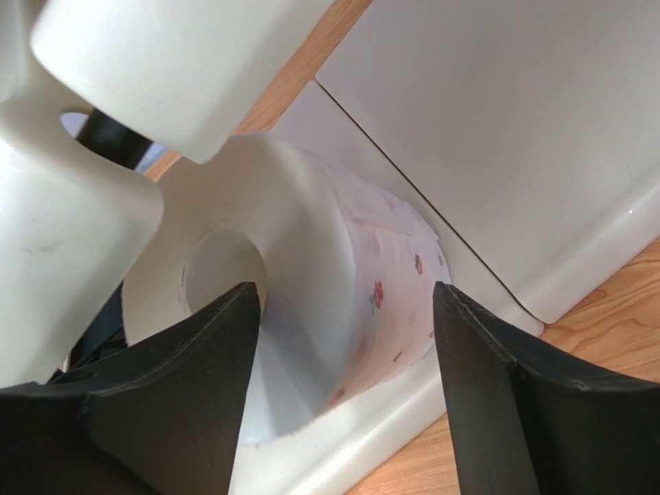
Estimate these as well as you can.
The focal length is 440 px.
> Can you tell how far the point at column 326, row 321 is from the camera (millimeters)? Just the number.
143
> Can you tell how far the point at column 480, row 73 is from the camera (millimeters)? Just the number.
251
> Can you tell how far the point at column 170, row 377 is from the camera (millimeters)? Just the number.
80
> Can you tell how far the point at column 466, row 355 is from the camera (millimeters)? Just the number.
105
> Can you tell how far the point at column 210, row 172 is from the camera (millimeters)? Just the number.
168
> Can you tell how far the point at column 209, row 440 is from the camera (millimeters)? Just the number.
100
